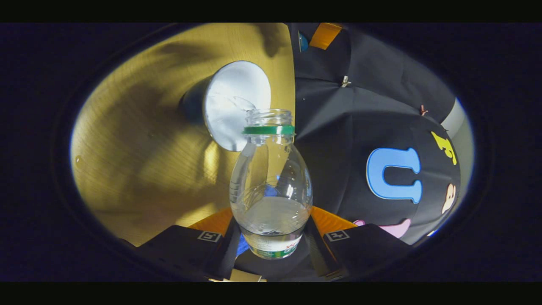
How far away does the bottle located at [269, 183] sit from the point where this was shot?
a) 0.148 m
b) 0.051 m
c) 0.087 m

c) 0.087 m

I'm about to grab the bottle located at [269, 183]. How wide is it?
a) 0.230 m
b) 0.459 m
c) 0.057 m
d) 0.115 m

c) 0.057 m

